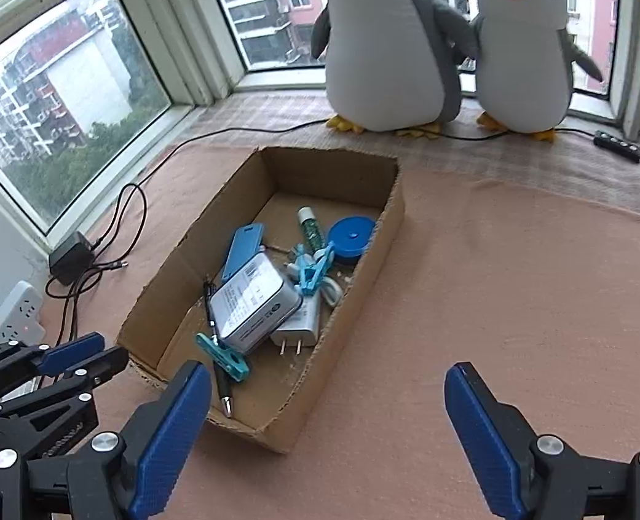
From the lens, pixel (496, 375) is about 25cm away.
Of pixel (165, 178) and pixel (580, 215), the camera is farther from pixel (165, 178).
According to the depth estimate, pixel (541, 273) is 29cm from the camera.
